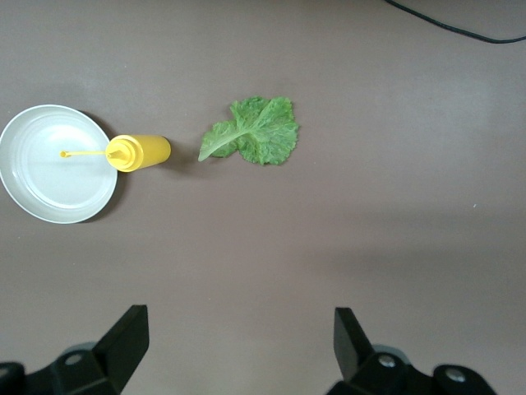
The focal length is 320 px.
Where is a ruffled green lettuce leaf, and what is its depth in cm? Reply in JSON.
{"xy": [256, 132], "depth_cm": 51.7}
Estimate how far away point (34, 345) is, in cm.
61.1
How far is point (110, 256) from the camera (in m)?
0.580
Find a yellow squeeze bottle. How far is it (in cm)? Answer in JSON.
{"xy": [140, 151], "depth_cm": 41.4}
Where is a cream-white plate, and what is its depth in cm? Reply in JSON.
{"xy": [57, 163], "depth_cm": 54.5}
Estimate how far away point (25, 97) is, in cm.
53.2
